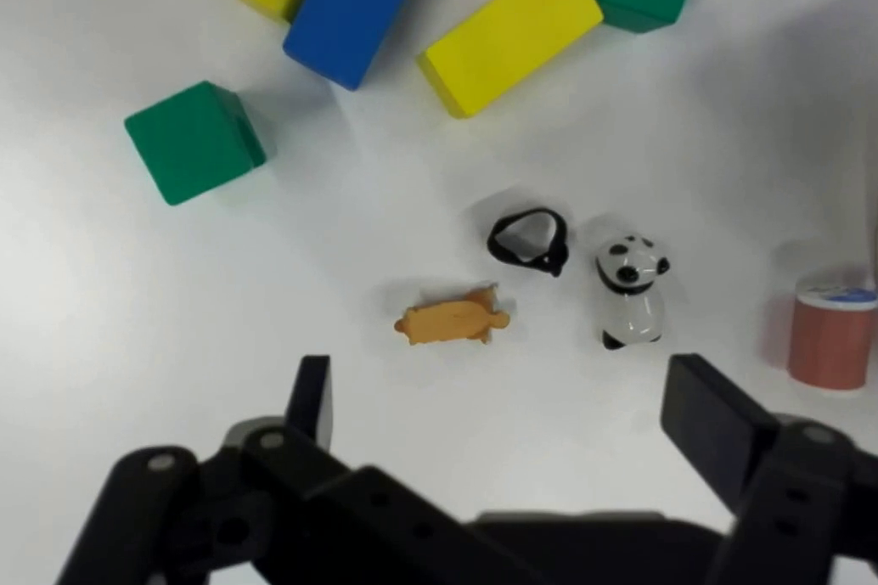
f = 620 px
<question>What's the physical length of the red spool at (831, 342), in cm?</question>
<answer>Approx. 4.5 cm.</answer>
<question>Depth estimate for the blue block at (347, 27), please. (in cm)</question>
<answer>Approx. 21.5 cm.</answer>
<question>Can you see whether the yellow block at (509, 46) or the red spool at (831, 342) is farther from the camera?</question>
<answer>The red spool.</answer>
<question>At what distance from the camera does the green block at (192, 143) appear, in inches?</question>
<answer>Approx. 7.6 in.</answer>
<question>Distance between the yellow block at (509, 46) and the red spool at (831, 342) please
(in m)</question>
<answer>Approx. 0.191 m.</answer>
